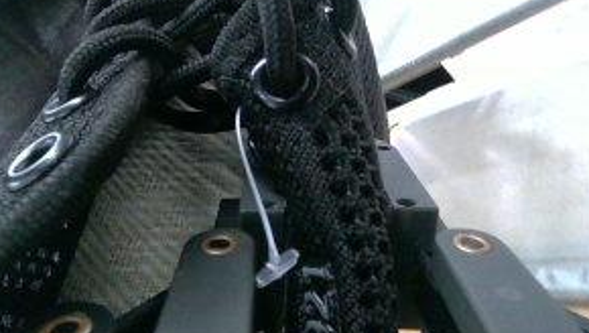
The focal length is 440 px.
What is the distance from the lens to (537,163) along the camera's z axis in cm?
37.5

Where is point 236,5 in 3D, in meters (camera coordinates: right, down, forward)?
(-0.012, -0.033, 0.087)

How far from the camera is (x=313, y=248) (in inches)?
3.16

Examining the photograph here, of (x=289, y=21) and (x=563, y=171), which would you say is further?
(x=563, y=171)

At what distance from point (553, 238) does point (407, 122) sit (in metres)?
0.299

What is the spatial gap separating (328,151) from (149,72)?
40 mm

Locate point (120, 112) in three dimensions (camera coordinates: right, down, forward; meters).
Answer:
(-0.031, -0.010, 0.078)

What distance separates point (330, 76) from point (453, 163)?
1.336ft

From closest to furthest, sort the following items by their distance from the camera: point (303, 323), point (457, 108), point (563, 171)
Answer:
1. point (303, 323)
2. point (563, 171)
3. point (457, 108)

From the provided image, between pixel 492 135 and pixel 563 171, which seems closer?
pixel 563 171

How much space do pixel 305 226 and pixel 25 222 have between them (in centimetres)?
4.6

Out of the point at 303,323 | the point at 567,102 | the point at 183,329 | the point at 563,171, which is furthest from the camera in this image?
the point at 567,102

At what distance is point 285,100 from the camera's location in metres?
0.080

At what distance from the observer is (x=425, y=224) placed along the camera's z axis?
3.29 inches

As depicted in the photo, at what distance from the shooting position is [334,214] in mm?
80

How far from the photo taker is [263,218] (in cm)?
7.9

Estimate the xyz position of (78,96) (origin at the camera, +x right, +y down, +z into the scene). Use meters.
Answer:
(-0.042, -0.014, 0.083)

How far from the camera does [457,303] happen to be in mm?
68

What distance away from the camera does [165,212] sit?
143 millimetres

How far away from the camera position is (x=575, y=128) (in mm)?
366

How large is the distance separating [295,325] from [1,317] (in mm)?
49
